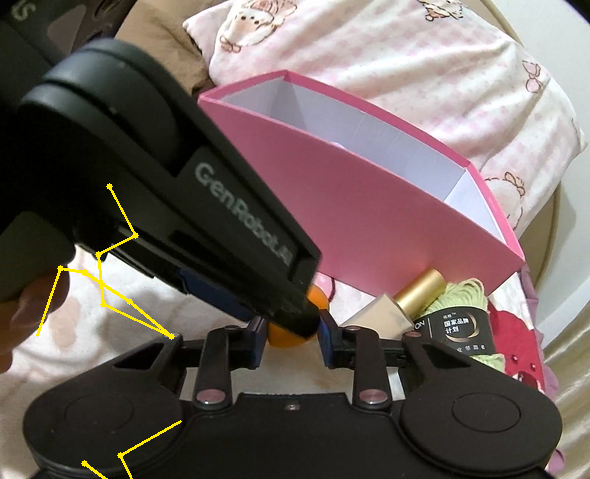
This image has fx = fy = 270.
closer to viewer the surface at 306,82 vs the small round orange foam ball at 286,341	the small round orange foam ball at 286,341
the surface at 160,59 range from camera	331 millimeters
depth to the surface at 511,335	249 millimeters
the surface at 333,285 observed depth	234 millimeters
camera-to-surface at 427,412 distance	48 millimeters
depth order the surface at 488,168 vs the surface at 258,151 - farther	the surface at 488,168
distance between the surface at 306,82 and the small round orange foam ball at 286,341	310 millimeters
